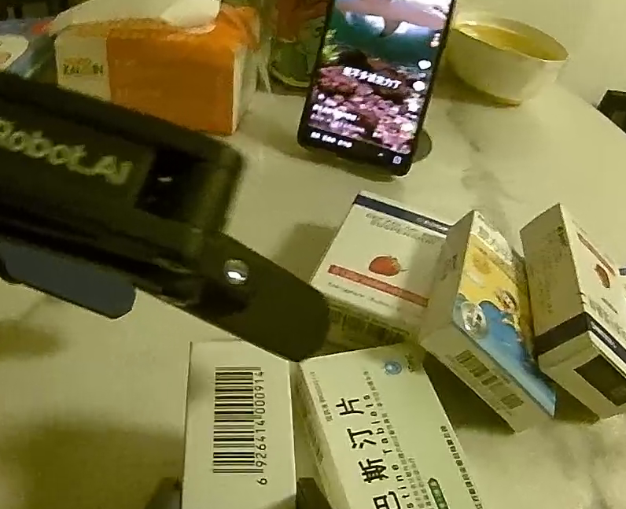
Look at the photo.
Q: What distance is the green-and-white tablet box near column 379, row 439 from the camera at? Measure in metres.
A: roughly 0.209 m
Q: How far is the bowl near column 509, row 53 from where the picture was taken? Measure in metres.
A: roughly 0.463 m
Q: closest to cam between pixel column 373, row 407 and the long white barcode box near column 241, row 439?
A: the long white barcode box near column 241, row 439
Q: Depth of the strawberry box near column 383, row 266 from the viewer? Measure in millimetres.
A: roughly 271 mm
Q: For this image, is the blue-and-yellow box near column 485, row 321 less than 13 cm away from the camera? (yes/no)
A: no
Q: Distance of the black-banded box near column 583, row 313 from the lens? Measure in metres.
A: roughly 0.229 m
